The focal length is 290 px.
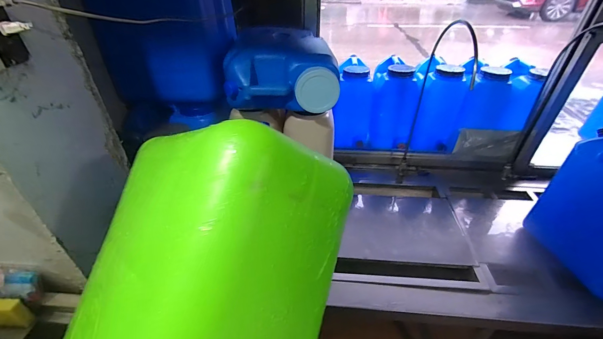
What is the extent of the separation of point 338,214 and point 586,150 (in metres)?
1.079

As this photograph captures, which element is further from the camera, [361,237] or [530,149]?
[530,149]

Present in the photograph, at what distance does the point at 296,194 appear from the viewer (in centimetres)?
24.2

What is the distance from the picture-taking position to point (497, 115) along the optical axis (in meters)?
1.339

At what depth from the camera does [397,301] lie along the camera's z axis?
0.875 metres

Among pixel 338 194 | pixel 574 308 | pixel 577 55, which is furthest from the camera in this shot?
pixel 577 55

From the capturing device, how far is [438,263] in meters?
0.992

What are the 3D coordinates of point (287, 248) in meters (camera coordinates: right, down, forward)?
(-0.012, 0.064, 0.233)

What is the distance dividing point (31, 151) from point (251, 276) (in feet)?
1.747

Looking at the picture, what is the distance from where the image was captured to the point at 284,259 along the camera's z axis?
231 millimetres

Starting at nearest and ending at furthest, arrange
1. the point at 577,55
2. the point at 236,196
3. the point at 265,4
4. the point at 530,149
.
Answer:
the point at 236,196 < the point at 577,55 < the point at 530,149 < the point at 265,4

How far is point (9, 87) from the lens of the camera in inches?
18.03

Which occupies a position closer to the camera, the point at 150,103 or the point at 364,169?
the point at 150,103

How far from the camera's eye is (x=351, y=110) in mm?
1466

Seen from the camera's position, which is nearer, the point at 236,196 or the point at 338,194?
the point at 236,196

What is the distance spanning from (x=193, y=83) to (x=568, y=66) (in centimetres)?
142.3

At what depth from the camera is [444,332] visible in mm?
1426

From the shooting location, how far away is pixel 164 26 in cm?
80.3

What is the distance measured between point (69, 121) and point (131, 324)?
53.5 cm

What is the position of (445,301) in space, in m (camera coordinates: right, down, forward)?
(0.449, 0.414, 0.897)

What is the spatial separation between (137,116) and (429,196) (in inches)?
49.03

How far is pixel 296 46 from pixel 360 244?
738 millimetres

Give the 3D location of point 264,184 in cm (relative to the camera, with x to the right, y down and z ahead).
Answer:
(-2.9, 1.2, 22.7)
